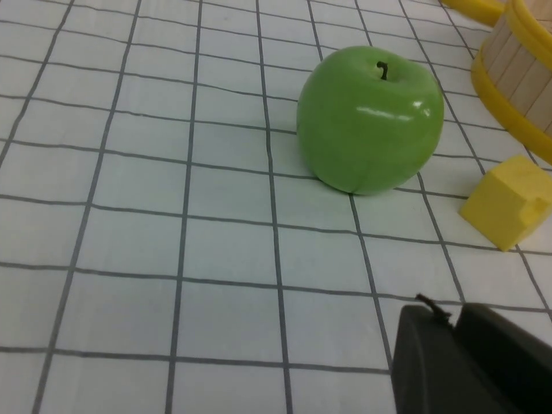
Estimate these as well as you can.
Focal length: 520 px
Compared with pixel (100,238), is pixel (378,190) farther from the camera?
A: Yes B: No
A
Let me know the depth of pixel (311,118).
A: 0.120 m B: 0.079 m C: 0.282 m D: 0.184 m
C
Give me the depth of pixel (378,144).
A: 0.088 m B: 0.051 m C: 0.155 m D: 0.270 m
D
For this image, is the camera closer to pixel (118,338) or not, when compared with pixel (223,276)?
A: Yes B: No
A
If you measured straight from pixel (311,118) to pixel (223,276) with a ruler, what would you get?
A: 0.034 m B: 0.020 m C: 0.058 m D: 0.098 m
D
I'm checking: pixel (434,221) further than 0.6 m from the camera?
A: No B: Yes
A
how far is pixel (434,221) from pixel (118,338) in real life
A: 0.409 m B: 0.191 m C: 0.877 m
B
